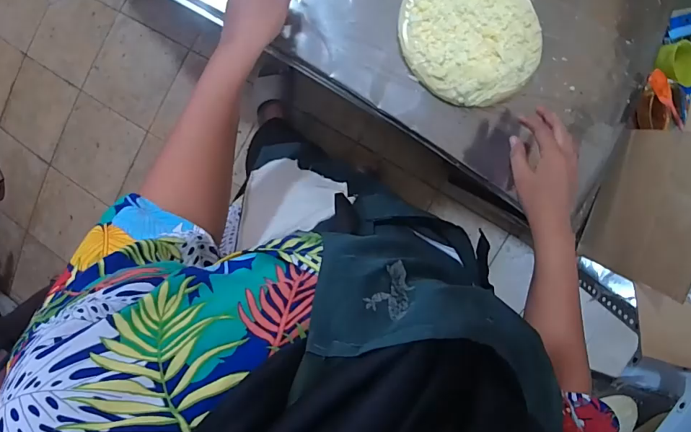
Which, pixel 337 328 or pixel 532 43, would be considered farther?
pixel 532 43

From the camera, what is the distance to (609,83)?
56.5 cm

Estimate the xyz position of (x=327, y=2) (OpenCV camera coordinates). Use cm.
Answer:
(-2.0, -27.6, 52.8)

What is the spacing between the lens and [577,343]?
16.06 inches

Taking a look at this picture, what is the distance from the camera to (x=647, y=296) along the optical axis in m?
0.514

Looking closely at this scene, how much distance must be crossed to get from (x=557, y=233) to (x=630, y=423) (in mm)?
518

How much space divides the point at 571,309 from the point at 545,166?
0.522 feet

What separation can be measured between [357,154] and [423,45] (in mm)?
785

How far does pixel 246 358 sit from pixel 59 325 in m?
0.097

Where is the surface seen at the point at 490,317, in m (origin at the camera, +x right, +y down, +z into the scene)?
(0.100, 0.072, 0.290)

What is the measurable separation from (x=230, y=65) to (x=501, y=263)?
1.250 metres

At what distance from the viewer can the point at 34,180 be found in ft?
4.233

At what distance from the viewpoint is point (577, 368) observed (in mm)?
392

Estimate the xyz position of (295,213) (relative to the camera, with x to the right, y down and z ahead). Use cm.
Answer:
(-6.1, -0.4, 54.8)

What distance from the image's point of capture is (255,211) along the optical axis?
562 mm

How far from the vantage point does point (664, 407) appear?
65.7cm

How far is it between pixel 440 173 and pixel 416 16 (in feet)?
2.892

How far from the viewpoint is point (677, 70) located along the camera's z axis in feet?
1.796

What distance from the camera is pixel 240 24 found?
406 millimetres
